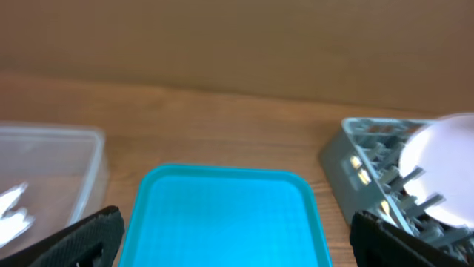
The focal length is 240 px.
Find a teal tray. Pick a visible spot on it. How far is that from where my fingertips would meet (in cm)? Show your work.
Where the fingertips would meet: at (235, 219), depth ≈ 9.5 cm
Teal tray: at (219, 217), depth ≈ 39.3 cm
Forward = object depth - fingertip depth = 39.3 - 9.5 = 29.8 cm
Right of the fingertips ≈ -2.9 cm
Down from the fingertips ≈ 10.3 cm
Total distance = √(forward² + right² + down²) = √(29.8² + (-2.9)² + 10.3²) = 31.7 cm
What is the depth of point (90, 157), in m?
0.385
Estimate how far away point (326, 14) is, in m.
0.493
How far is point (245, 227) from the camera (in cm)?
39.0
